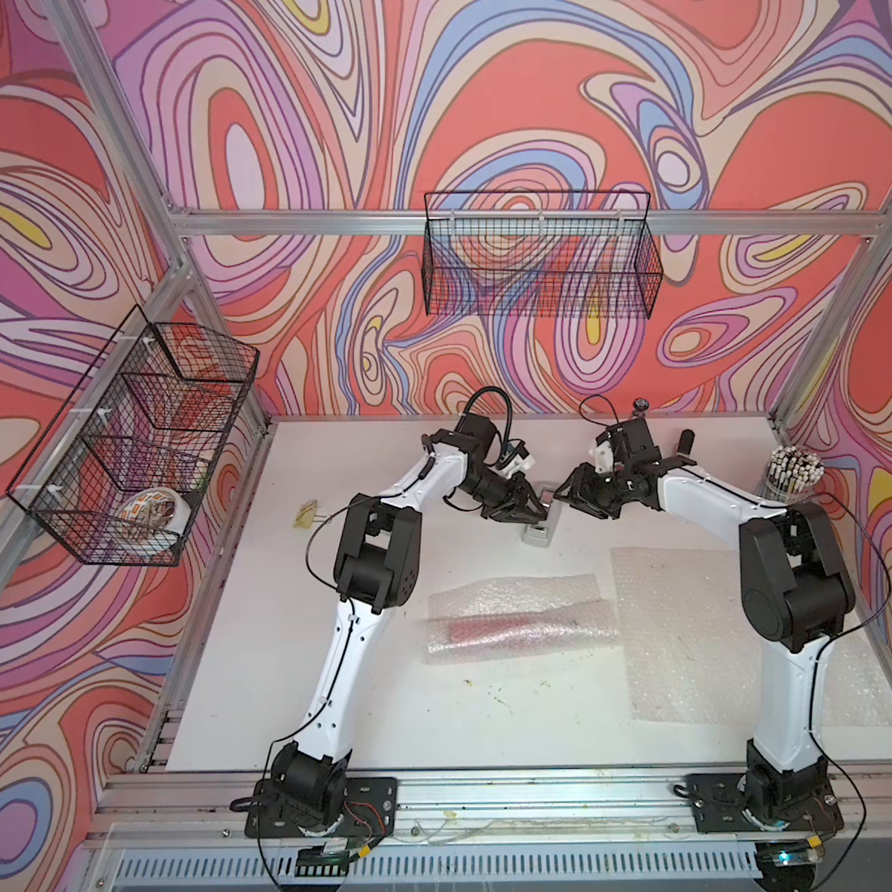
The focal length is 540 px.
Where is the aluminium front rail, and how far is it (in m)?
(627, 834), 0.734 m
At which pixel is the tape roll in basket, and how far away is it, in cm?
(149, 507), 73.6 cm
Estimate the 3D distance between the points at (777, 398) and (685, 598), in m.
0.572
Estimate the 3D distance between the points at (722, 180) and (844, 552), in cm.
72.3
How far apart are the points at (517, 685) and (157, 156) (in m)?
0.991
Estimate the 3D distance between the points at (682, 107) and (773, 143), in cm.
15.8
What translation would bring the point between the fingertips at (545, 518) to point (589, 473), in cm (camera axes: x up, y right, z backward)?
8.2, 6.6, 8.7
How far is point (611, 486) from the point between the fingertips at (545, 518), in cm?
16.9
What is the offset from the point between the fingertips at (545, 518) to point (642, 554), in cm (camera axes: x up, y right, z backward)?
-6.7, 17.9, -0.5
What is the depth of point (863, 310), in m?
1.000
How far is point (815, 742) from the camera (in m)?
0.626
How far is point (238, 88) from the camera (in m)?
0.781
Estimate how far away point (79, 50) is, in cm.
70.9
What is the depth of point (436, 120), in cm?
82.2
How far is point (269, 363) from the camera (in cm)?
114.7
